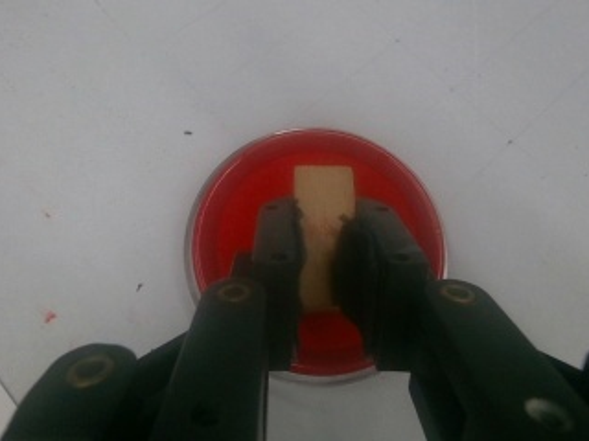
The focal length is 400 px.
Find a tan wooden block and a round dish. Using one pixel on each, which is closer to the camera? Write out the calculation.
Tan wooden block: pixel (321, 206), depth ~ 9.7 cm
Round dish: pixel (245, 190), depth ~ 12.5 cm
Depths: 9.7 < 12.5
Closer to the camera: tan wooden block
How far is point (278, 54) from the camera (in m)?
0.156
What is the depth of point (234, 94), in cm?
15.0
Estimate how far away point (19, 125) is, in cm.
14.2
